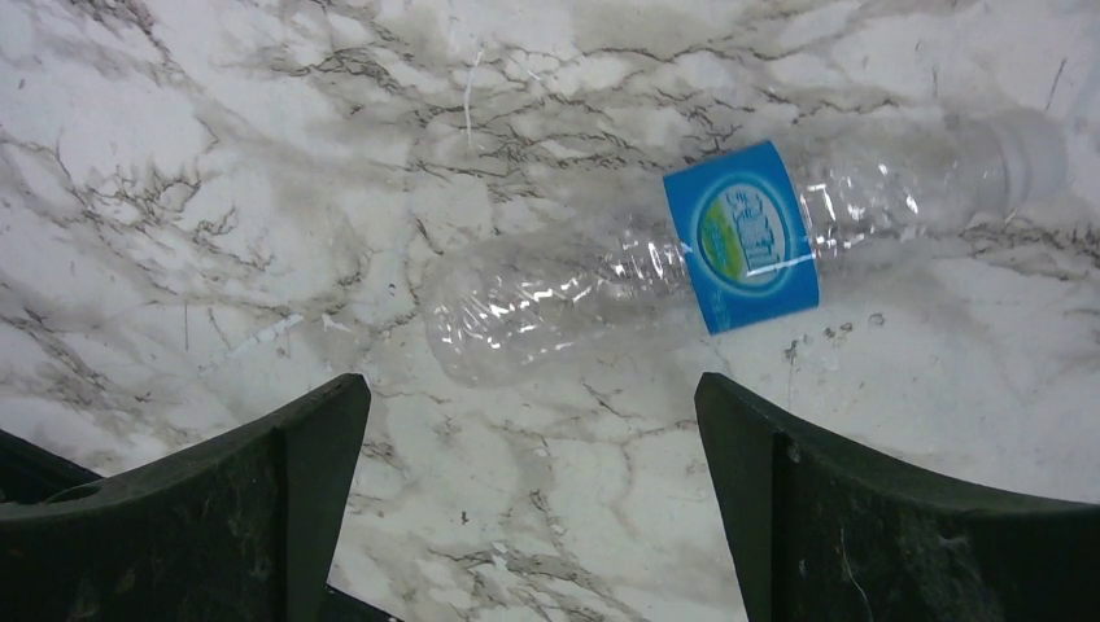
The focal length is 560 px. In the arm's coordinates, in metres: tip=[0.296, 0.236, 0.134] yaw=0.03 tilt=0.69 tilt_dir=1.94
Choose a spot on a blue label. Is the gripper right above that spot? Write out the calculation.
Blue label: pixel (730, 195)
Where the gripper would land: (604, 297)
Error right in the picture ≈ 0.051 m
Error up in the picture ≈ 0.048 m
Picture right, in the arm's axes = (cos(yaw), sin(yaw)) = (cos(0.03), sin(0.03)) = (1.000, 0.030)
Picture up, in the arm's axes = (-sin(yaw), cos(yaw)) = (-0.030, 1.000)
Move = error right × picture right + error up × picture up = 0.051 × (1.000, 0.030) + 0.048 × (-0.030, 1.000) = (0.050, 0.050) m
Target = tip + move = (0.296, 0.236) + (0.050, 0.050) = (0.346, 0.286) m
Distance to move = √(0.050² + 0.050²) = 0.071 m
Lined up (within 0.02 m)? 0.071 ≥ 0.02, so no
